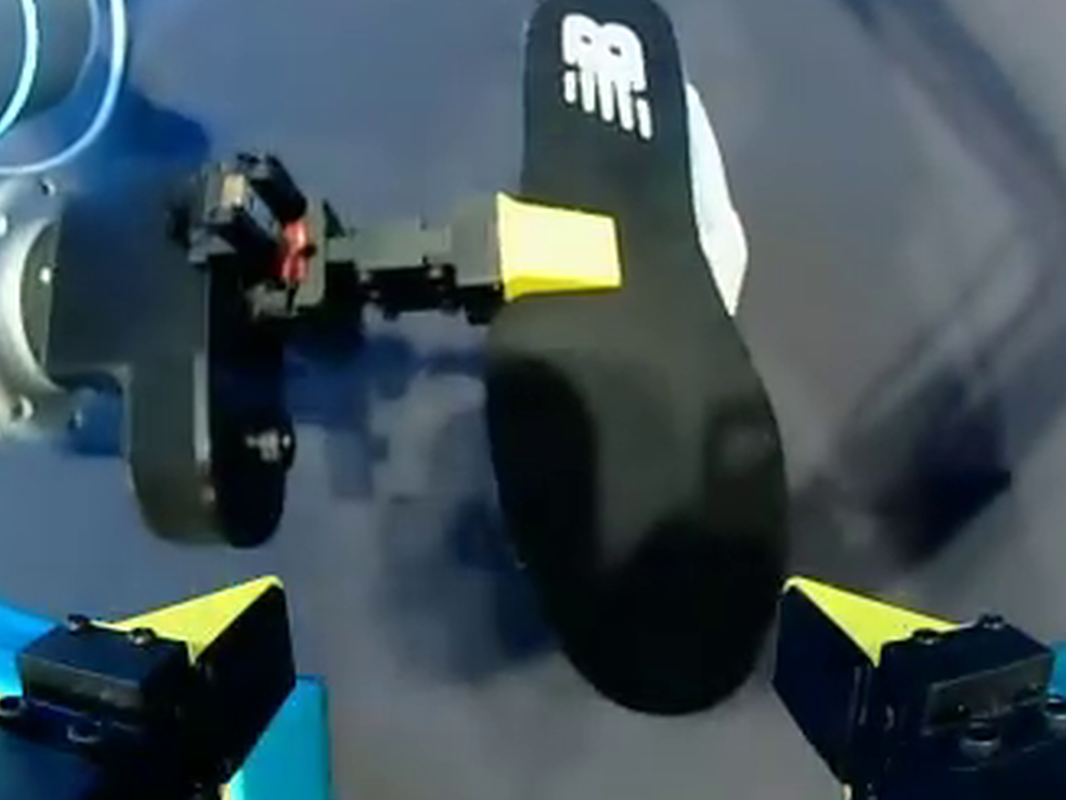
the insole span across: 7.8 cm.
